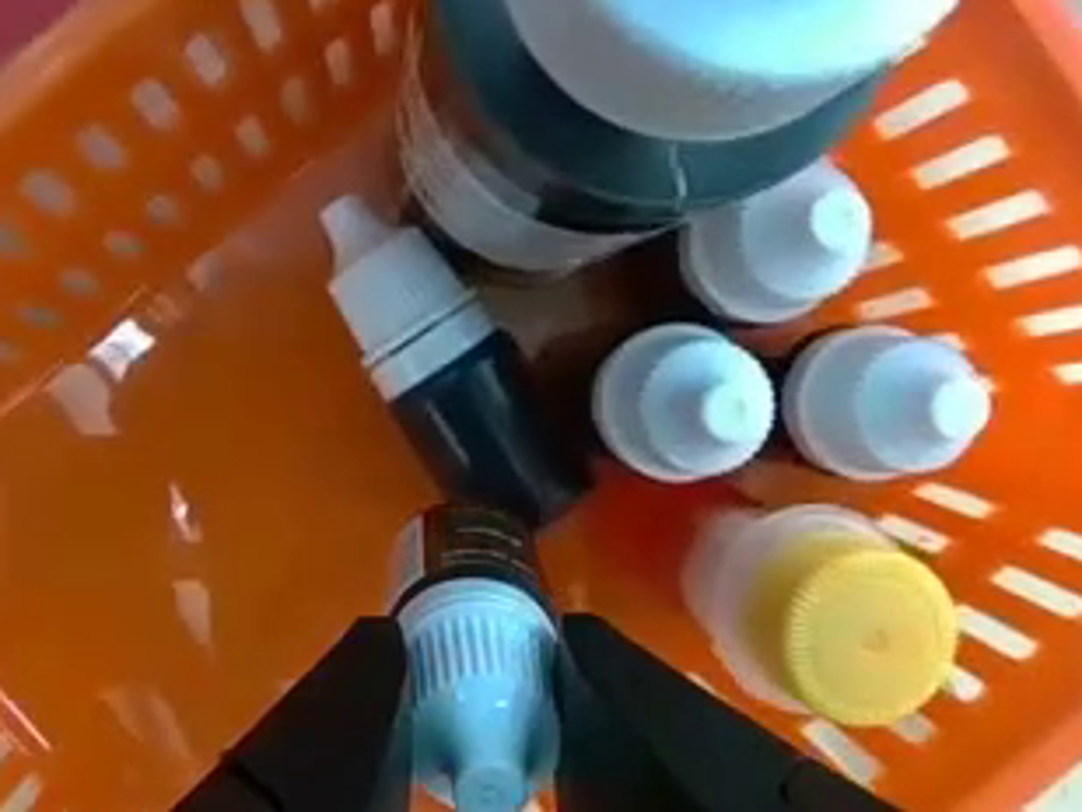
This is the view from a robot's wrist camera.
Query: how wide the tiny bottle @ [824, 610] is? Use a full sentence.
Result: A grasp on the tiny bottle @ [824, 610] requires a jaw opening of about 2.5 cm.
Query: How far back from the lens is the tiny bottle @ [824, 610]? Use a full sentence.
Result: The camera is separated from the tiny bottle @ [824, 610] by 9.8 cm.
